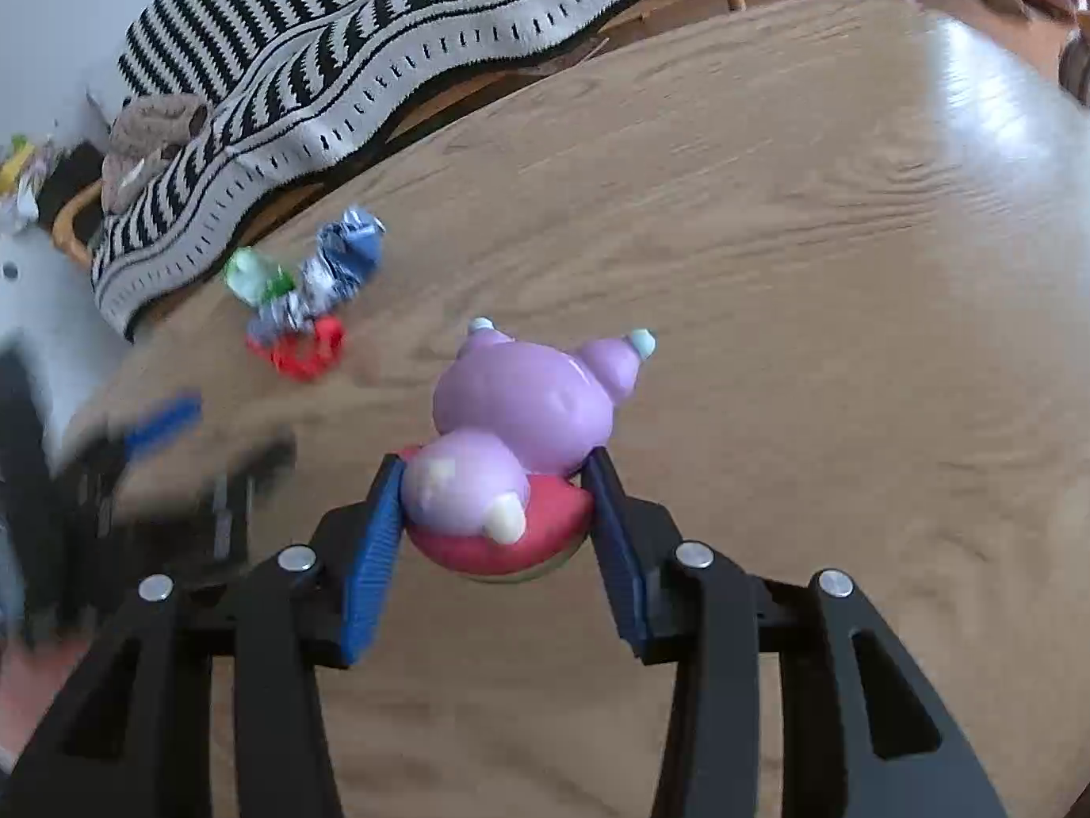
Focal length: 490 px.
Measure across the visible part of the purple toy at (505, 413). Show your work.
Physical span ≈ 4.2 cm
Endpoints: (439, 380), (586, 455)
Span in the image = √((586 - 439)² + (455 - 380)²) = 165 px
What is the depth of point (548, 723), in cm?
11.8
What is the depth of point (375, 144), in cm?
78.6
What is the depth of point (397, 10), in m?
0.665
